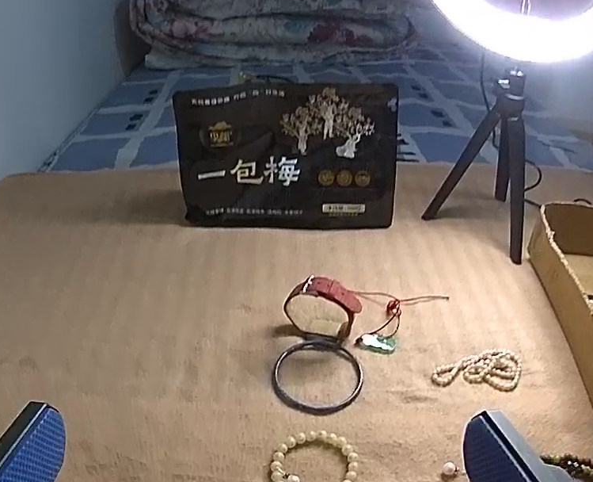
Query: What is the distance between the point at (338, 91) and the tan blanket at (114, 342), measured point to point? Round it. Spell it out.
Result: Thirty-three centimetres
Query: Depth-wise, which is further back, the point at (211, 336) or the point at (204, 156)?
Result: The point at (204, 156)
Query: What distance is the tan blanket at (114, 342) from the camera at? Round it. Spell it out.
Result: Thirty-nine centimetres
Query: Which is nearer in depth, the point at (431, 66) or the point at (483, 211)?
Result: The point at (483, 211)
